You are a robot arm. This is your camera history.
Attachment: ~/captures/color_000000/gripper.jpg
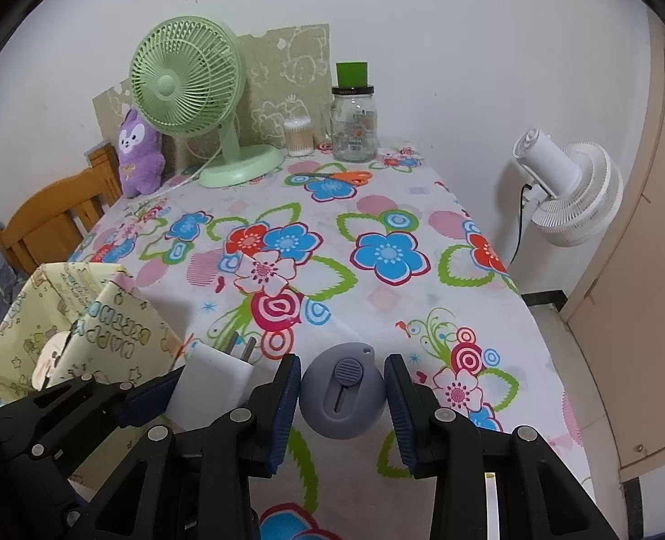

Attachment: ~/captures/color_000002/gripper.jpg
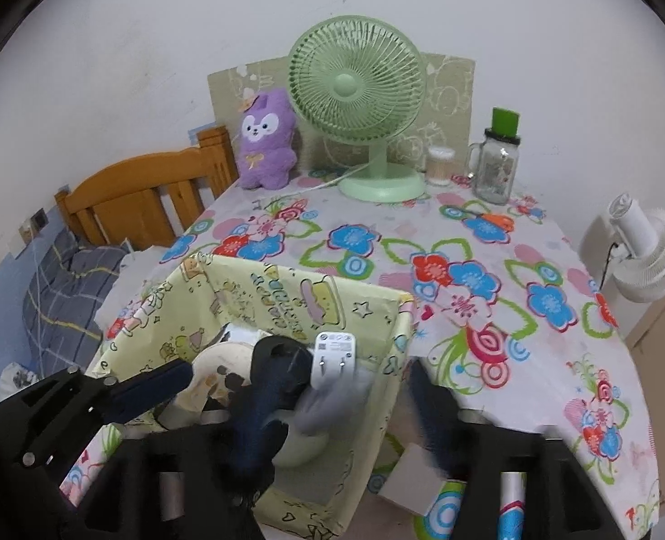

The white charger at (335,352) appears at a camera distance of 18.4 cm.
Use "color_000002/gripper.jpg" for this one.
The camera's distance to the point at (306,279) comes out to 19.8 cm.
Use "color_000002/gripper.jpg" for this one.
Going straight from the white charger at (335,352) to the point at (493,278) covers 24.6 cm.
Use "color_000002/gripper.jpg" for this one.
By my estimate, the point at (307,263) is 36.2 cm from the camera.
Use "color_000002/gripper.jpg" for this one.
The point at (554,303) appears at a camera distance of 26.9 cm.
